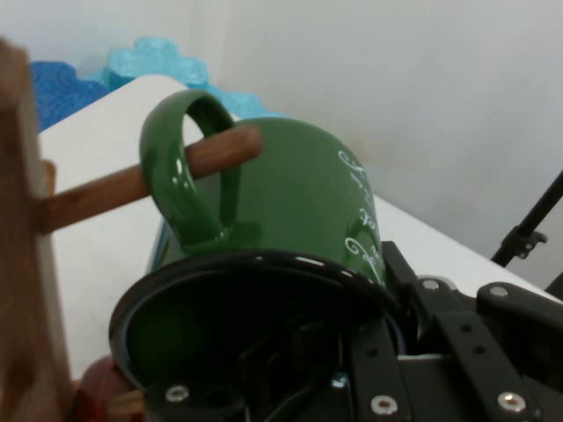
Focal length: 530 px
Figure out whether point (419,377) or point (91,206) is nearer the camera.
=> point (419,377)
Tell me how far into the scene point (497,356) sits, measured from the camera. Measure in meters. Digits only.
=> 0.107
Looking at this photo, what's the depth of point (41,46) in meters? Digits only.
=> 0.675
